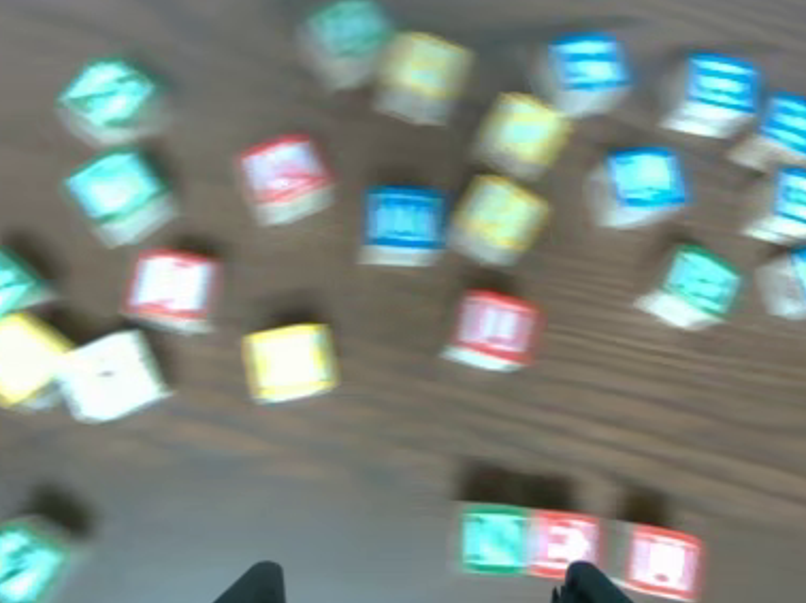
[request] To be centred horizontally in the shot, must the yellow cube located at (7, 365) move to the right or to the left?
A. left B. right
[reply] B.
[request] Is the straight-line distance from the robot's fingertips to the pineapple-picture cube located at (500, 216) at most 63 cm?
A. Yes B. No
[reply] A.
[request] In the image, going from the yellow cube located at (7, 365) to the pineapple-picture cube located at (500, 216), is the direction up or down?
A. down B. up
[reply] B.
